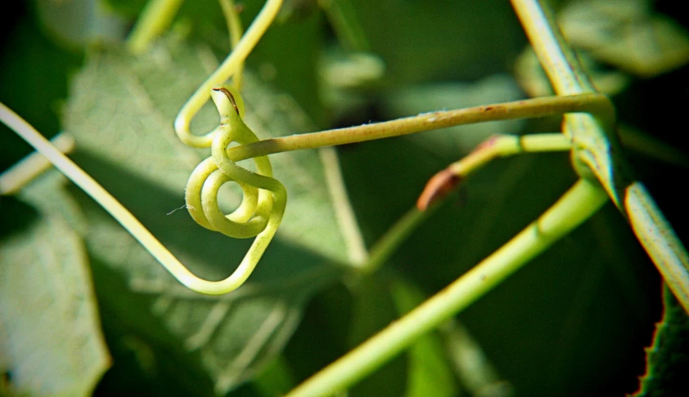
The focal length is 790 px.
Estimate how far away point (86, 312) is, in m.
0.117
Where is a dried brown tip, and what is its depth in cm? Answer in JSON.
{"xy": [437, 189], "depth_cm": 10.1}
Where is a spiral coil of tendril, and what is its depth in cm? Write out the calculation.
Location: (252, 185)
Opposite edges: (224, 86), (244, 280)
Size in pixels = √((244 - 224)² + (280 - 86)²) = 195 px
Real size ≈ 2.0 cm
Depth = focal length × real size / size in pixels = 790 × 2.0 / 195 = 8.1 cm
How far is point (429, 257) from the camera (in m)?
0.132
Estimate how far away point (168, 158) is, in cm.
11.9
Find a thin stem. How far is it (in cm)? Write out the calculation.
Location: (427, 122)
Opposite edges: (227, 152), (607, 100)
Size in pixels = √((607 - 227)² + (152 - 100)²) = 384 px
Real size ≈ 3.8 cm
Depth = focal length × real size / size in pixels = 790 × 3.8 / 384 = 7.8 cm
